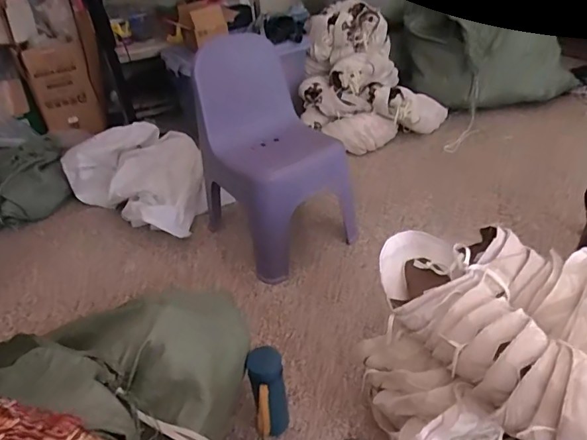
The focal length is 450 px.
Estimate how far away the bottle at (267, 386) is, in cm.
84.7
